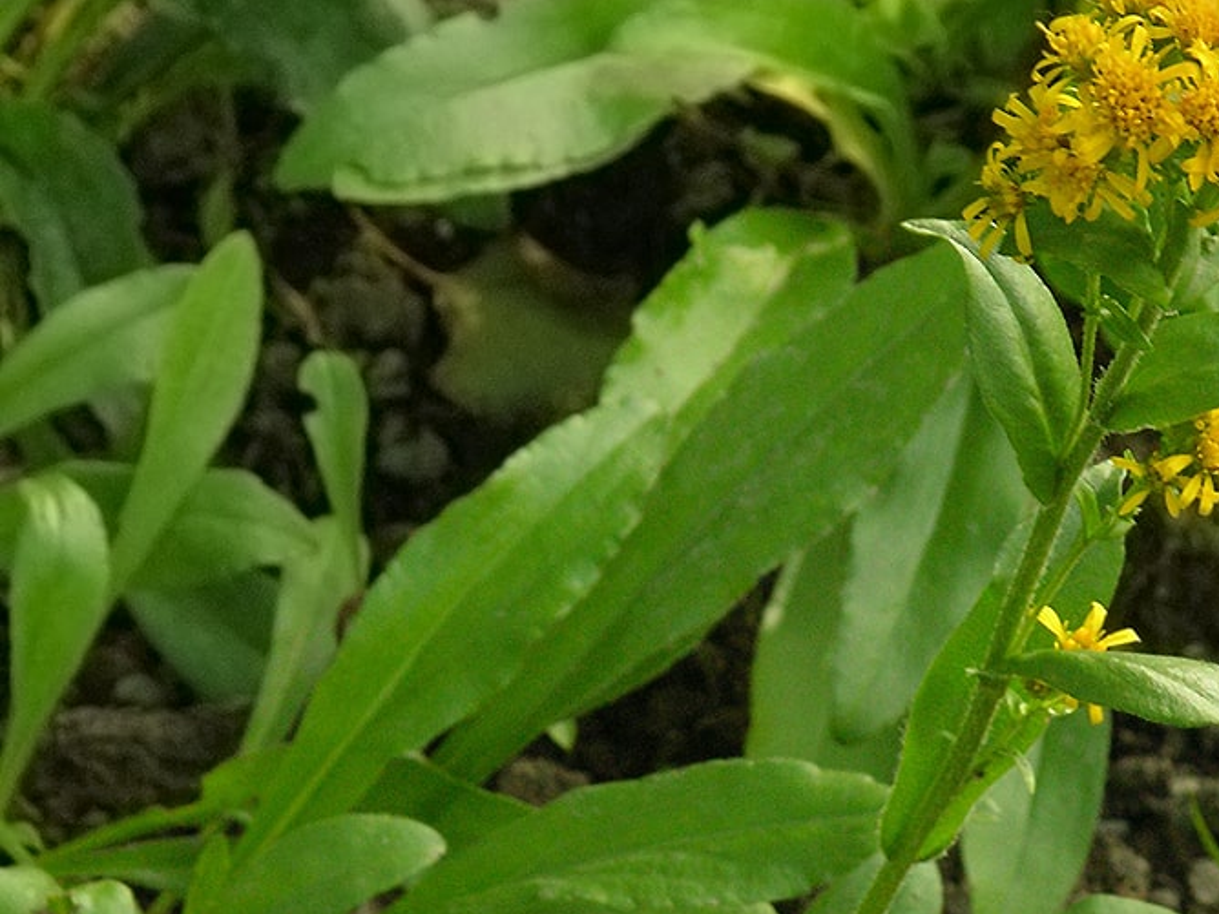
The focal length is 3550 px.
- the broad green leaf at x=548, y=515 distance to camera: 0.597 m
